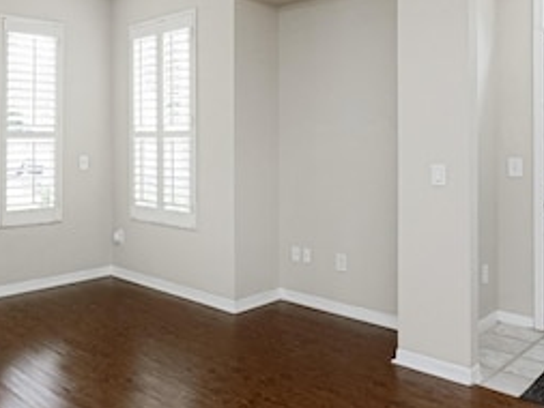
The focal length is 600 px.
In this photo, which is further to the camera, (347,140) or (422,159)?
(347,140)

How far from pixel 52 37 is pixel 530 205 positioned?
413 cm

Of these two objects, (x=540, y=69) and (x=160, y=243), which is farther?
(x=160, y=243)

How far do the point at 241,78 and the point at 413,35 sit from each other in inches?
59.8

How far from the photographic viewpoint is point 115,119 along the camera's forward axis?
566 centimetres

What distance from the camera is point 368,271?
469cm

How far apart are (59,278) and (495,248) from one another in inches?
144

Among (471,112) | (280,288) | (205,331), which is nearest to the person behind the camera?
(471,112)

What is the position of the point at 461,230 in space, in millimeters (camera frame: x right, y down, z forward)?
(1016, 127, 3568)

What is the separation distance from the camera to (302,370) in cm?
372

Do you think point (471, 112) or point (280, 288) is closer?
point (471, 112)

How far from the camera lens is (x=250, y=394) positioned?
3337mm

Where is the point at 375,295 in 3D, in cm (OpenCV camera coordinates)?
(72, 65, 468)

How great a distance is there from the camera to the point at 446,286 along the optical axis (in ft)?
12.0

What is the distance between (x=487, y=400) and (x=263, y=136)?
8.15 ft

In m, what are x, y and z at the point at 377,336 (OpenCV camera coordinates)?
(0.68, 0.89, 4.42)

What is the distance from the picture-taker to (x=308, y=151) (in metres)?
4.96

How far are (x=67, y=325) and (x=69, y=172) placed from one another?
1.64 m

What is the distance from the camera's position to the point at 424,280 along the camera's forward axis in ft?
12.3

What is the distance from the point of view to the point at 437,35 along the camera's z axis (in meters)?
3.53

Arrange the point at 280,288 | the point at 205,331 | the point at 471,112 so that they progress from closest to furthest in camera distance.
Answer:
the point at 471,112 → the point at 205,331 → the point at 280,288

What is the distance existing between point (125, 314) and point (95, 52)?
2547mm

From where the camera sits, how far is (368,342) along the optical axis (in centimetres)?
427
